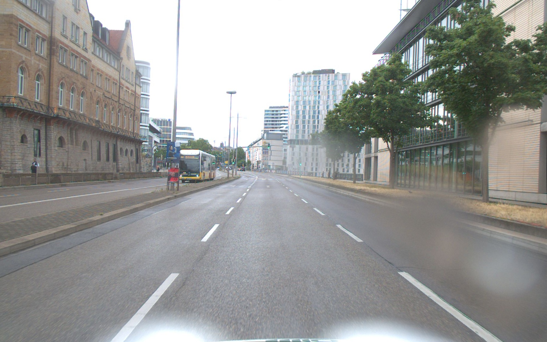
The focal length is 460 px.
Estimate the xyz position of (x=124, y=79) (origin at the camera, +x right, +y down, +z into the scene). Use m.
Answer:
(-22.21, -12.30, 66.59)

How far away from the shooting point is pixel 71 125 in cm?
4654

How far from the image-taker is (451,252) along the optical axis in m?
8.99

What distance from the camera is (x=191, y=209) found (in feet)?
59.4

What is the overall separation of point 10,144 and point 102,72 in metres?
22.7

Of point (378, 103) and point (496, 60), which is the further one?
point (378, 103)

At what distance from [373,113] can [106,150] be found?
38.6 metres

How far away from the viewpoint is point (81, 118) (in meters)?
50.0

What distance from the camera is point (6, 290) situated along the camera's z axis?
572 cm

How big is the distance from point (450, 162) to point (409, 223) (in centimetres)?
3173

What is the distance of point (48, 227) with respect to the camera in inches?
419

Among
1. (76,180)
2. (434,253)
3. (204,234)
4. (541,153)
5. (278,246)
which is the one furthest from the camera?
(76,180)

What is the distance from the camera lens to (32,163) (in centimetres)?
4019

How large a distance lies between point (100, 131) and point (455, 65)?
157ft

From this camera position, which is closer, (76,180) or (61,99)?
(76,180)

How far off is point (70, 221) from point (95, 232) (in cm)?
113

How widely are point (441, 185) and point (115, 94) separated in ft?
144

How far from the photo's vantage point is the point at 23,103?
3898cm

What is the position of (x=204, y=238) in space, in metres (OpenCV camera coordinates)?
(-1.69, 1.53, 10.52)

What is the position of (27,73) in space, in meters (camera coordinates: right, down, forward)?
(-21.55, -7.80, 39.59)

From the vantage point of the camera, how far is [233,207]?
1968cm

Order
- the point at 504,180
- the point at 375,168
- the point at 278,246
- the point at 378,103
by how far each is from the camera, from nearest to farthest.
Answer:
1. the point at 278,246
2. the point at 504,180
3. the point at 378,103
4. the point at 375,168

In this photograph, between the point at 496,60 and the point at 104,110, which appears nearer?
the point at 496,60
